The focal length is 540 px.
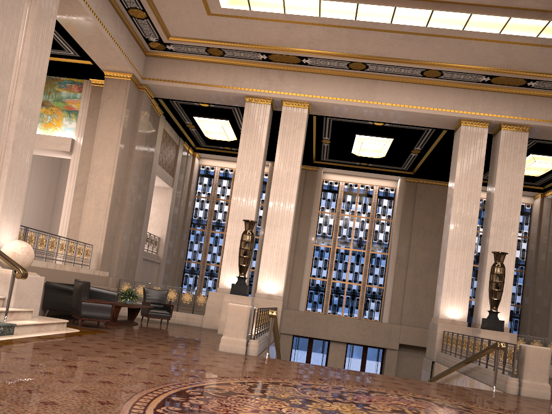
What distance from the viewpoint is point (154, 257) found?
19.0m

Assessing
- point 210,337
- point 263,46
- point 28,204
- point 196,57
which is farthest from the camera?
point 28,204

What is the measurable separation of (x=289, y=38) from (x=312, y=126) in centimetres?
378

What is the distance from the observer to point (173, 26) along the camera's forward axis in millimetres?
13941

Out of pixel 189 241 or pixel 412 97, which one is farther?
pixel 189 241

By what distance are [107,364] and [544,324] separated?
1742cm

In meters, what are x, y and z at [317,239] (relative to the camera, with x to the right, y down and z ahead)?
(1.64, 1.30, 21.74)

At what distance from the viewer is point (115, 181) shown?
14.4 meters

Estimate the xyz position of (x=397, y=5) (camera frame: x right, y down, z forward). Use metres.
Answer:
(2.52, -4.12, 11.72)

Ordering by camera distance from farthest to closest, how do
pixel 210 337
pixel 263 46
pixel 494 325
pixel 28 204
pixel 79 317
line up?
pixel 28 204, pixel 263 46, pixel 494 325, pixel 210 337, pixel 79 317

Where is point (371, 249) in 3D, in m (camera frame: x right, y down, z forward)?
(3.78, 1.71, 21.53)

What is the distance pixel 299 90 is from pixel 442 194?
880 centimetres

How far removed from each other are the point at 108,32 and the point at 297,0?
4368 mm

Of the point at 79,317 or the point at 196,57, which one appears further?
the point at 196,57

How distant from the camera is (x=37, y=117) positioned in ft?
34.0

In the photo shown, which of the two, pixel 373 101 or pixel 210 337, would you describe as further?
pixel 373 101

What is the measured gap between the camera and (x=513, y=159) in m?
14.4

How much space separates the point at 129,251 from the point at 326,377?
32.6 ft

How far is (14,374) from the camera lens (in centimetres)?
460

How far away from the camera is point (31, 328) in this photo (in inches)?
304

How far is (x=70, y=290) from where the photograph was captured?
10.7m

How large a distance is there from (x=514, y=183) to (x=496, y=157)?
85cm

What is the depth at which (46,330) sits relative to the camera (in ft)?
26.8
